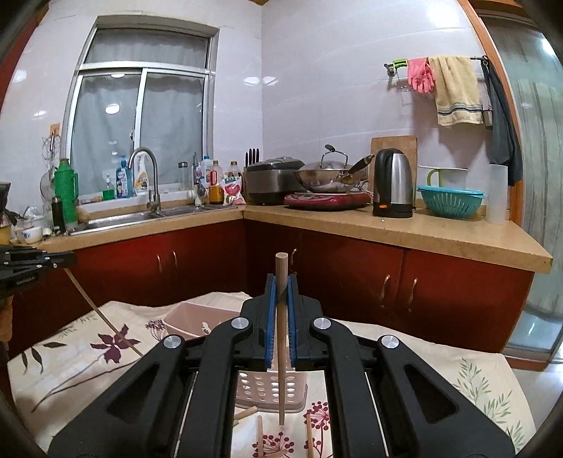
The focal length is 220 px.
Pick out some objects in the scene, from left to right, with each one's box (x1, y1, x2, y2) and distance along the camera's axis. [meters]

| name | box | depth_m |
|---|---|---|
| metal faucet | [127, 147, 161, 213] | 1.071 |
| pink plastic basket | [163, 301, 307, 413] | 0.279 |
| red induction cooker | [284, 191, 371, 211] | 0.846 |
| metal wok | [294, 144, 374, 193] | 0.879 |
| wooden cutting board | [368, 135, 417, 192] | 0.867 |
| electric kettle | [373, 148, 413, 218] | 0.631 |
| pink rubber glove | [408, 57, 435, 93] | 0.644 |
| teal plastic colander | [417, 186, 485, 219] | 0.597 |

